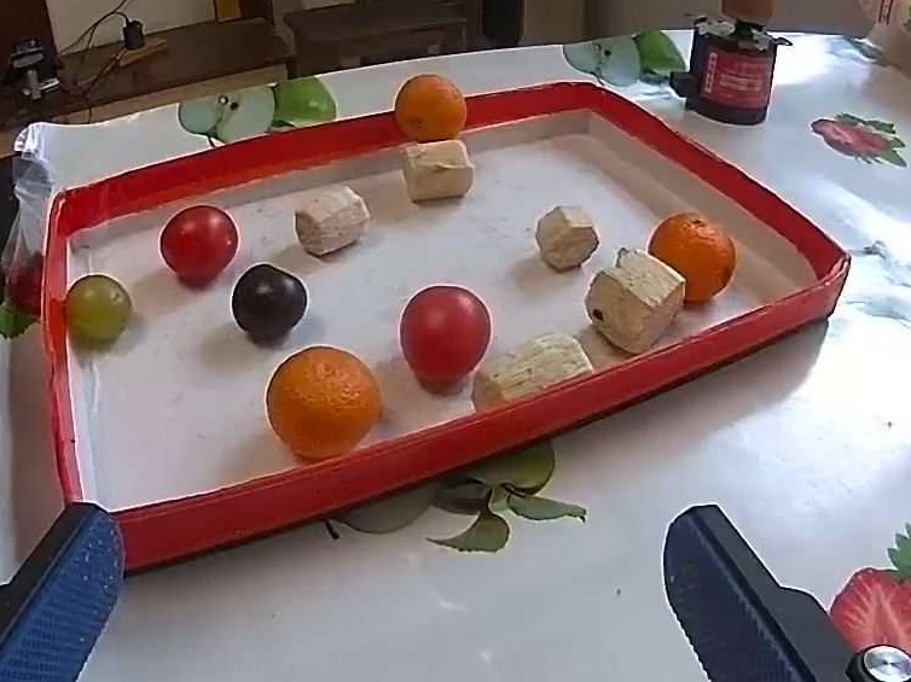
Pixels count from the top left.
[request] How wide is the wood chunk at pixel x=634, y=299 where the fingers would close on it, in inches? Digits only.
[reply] 1.2
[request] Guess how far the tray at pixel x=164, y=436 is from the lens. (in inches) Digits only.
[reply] 9.6
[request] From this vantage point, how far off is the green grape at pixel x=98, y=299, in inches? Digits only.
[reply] 10.8
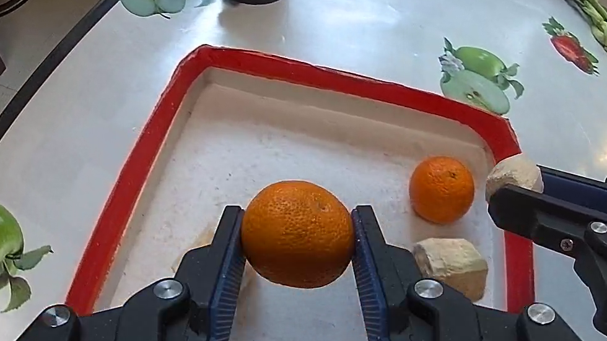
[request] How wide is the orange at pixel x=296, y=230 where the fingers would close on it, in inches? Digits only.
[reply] 1.3
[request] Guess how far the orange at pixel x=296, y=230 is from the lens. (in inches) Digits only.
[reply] 4.1
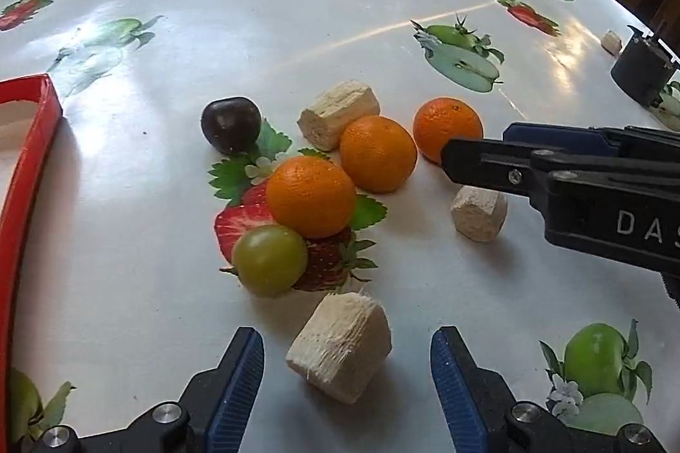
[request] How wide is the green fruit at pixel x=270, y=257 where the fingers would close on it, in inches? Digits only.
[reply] 1.0
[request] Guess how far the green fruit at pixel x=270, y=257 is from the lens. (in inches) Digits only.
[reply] 5.4
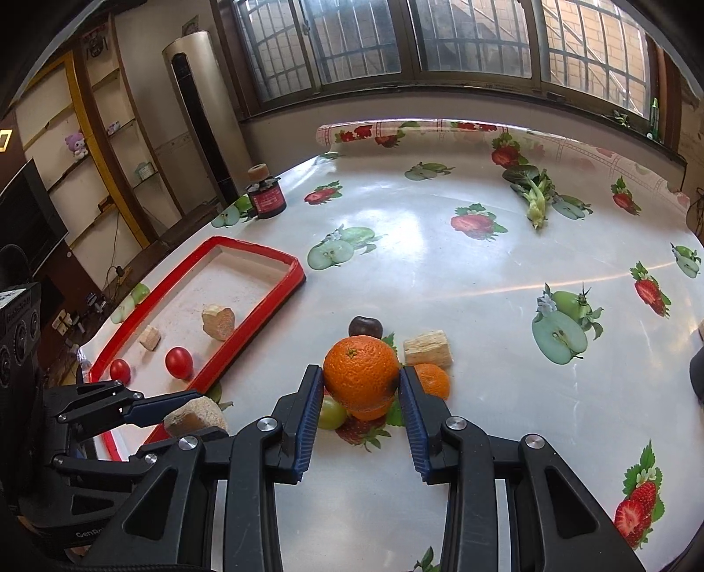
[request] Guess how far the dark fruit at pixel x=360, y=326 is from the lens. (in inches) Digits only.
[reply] 8.5
